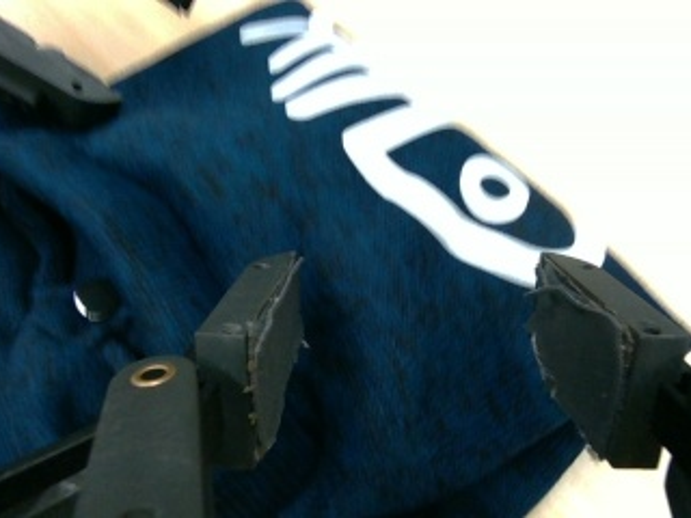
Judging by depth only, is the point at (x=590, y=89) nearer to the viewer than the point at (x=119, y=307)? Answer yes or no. No.
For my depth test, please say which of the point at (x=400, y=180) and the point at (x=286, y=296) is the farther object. The point at (x=400, y=180).
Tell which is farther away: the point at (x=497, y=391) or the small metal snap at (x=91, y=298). The small metal snap at (x=91, y=298).
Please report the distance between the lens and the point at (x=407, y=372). 135 millimetres.
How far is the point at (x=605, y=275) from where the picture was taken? 85 millimetres.
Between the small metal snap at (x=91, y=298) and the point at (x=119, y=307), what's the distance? 10 millimetres.
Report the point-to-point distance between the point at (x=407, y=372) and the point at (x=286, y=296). 60 millimetres.
